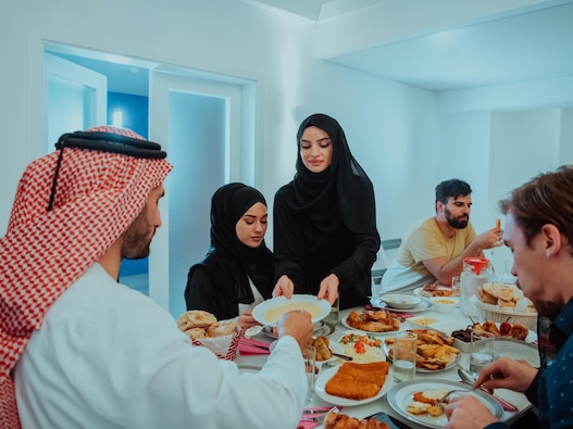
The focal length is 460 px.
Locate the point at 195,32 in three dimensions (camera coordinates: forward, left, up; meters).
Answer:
(3.43, 0.69, 1.39)

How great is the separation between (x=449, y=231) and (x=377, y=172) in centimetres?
172

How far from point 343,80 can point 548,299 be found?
388cm

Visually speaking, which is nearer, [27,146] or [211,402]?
[211,402]

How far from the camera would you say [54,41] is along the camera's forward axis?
273 cm

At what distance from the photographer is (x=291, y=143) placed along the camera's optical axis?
427 centimetres

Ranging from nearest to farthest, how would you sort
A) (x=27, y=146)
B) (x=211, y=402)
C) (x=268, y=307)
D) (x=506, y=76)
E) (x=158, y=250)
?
1. (x=211, y=402)
2. (x=268, y=307)
3. (x=27, y=146)
4. (x=158, y=250)
5. (x=506, y=76)

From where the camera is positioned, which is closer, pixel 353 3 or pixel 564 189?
pixel 564 189

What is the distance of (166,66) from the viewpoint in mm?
3328

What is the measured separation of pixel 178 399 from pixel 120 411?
0.11 m

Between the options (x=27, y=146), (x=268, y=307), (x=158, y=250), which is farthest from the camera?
(x=158, y=250)

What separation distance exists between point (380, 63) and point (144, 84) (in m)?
3.48

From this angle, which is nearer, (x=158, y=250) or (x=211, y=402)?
(x=211, y=402)

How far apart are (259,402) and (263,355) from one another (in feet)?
2.45

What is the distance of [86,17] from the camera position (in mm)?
2845

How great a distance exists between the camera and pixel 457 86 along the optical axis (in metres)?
5.78

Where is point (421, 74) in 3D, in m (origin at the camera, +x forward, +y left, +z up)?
(5.08, -1.49, 1.56)

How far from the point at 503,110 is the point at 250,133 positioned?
11.5 ft

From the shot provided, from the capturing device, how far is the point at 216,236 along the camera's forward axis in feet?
8.52

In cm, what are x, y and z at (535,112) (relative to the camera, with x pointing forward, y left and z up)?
(657, -353, 145)

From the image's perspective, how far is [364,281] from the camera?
257 cm

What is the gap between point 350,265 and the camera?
91.7 inches

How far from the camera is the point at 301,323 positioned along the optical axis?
4.25ft
